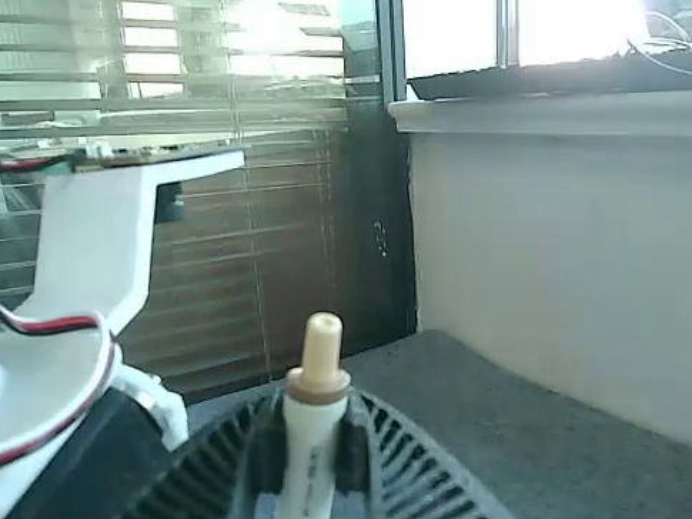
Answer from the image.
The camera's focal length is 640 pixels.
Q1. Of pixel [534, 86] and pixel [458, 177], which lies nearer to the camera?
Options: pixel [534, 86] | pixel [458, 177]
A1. pixel [534, 86]

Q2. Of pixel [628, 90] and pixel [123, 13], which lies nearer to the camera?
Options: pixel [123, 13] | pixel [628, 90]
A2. pixel [628, 90]

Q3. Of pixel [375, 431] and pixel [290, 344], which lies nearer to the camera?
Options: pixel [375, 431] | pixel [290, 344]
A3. pixel [375, 431]

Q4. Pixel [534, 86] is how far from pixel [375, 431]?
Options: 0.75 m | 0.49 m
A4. 0.49 m

